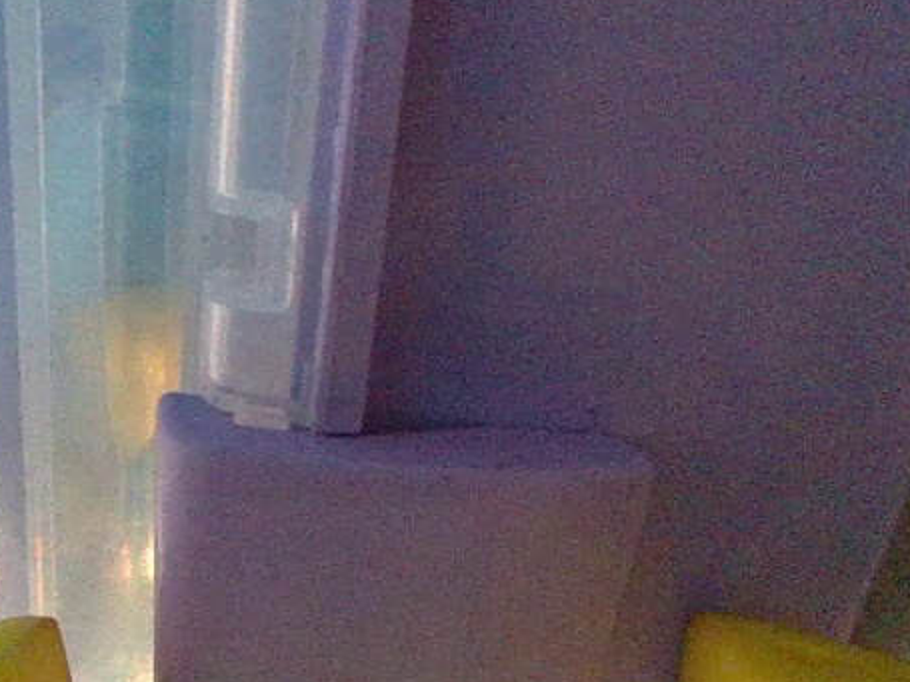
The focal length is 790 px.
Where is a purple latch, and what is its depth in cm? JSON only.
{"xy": [405, 619], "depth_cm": 8.0}
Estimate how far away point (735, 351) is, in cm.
8.0
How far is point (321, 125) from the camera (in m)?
0.069
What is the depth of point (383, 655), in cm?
8.1
